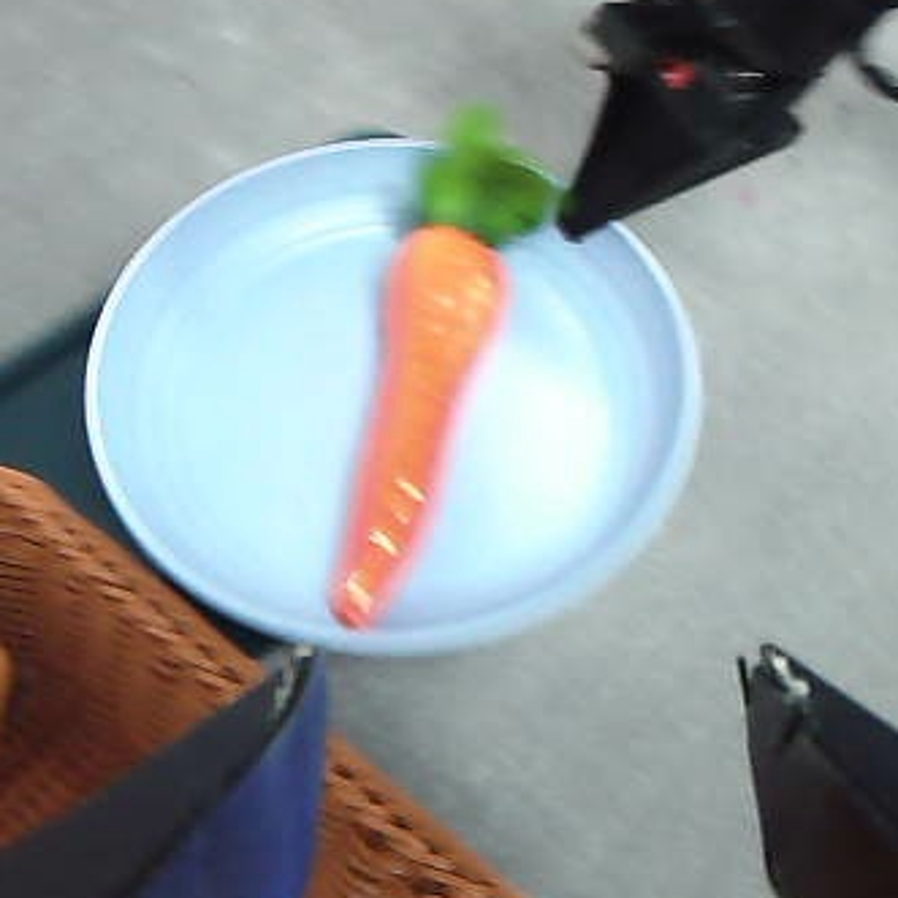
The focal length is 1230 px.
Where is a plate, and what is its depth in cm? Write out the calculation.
Pixel: (576, 467)
Edge pixels: (116, 285), (659, 526)
Span in pixels = sqrt((659 - 116)^2 + (526 - 285)^2) = 594 px
True span: about 21.8 cm
Distance from the camera = focal length * true span / span in pixels = 1230 * 21.8 / 594 = 45.1 cm
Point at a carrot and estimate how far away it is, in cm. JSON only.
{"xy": [421, 400], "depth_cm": 45.1}
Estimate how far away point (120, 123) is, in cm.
58.5
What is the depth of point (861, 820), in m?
0.10
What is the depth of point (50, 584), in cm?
39.2
